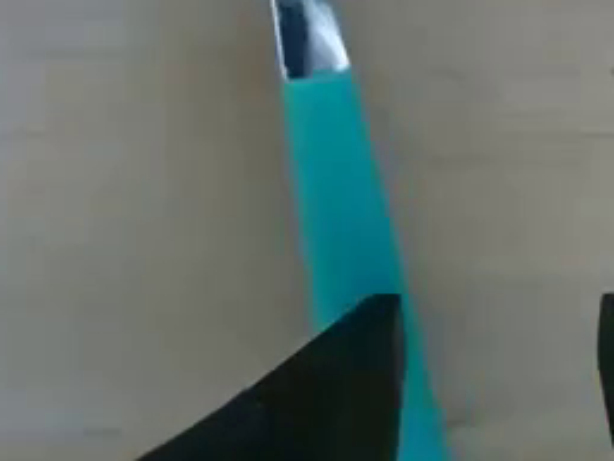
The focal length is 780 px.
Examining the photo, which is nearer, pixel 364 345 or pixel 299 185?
pixel 364 345

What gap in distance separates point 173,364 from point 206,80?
1.69 inches

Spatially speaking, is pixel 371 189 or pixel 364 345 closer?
pixel 364 345

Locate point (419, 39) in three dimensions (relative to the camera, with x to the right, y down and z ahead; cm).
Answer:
(1.7, -2.9, 11.3)

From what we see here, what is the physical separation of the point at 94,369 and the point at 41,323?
1.0 centimetres

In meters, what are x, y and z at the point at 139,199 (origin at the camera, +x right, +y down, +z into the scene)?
(-0.024, -0.005, 0.117)

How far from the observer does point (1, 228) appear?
0.117 metres

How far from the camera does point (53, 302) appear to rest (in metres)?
0.120

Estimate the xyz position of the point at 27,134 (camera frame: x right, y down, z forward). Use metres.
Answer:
(-0.038, -0.013, 0.114)

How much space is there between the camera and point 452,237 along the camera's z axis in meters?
0.120

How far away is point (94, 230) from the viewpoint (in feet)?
0.386

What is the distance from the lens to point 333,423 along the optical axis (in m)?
0.070

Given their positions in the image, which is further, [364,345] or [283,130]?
[283,130]

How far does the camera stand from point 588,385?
127 mm

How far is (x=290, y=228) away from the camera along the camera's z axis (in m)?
0.119

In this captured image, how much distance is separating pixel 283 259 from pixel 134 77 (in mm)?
34

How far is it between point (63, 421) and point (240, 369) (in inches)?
1.06

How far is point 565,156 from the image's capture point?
11.8 centimetres

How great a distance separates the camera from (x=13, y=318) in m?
0.120

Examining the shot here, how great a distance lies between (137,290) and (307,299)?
25 millimetres
